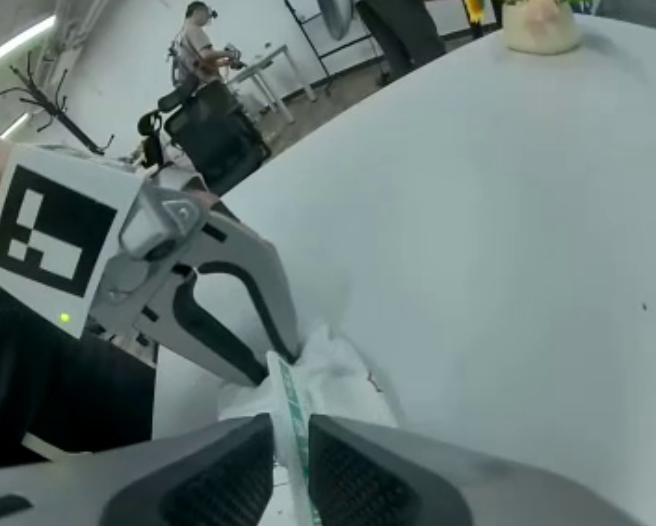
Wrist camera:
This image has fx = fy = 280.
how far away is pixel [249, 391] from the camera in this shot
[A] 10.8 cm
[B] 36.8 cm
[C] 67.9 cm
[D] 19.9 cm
[D] 19.9 cm
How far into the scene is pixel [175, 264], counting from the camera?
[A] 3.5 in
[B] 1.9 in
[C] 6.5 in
[C] 6.5 in
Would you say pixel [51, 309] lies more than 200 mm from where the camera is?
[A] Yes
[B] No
[B] No
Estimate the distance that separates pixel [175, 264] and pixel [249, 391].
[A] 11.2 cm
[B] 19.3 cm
[A] 11.2 cm
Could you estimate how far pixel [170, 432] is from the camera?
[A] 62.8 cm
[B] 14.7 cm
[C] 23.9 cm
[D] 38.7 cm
[C] 23.9 cm
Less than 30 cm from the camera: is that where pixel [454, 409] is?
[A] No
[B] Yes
[B] Yes
